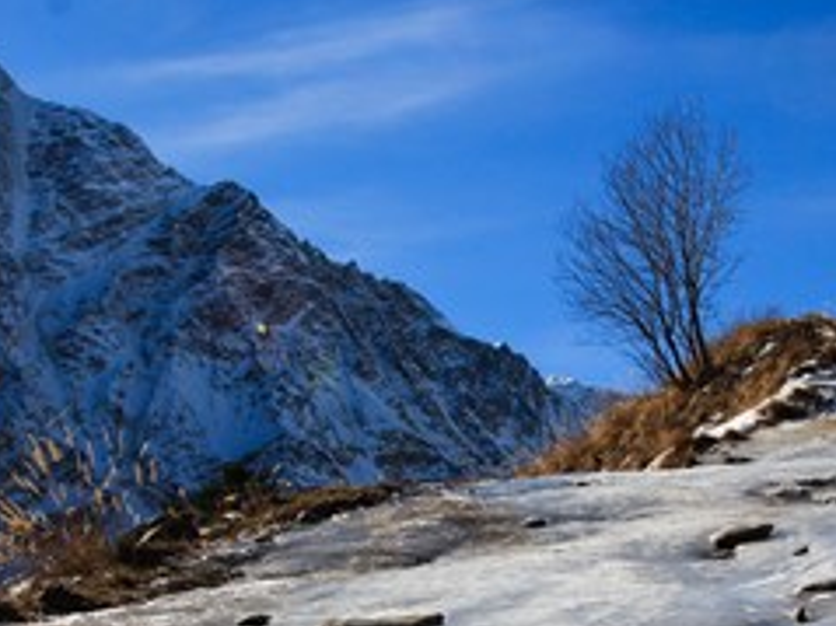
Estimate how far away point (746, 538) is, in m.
8.03
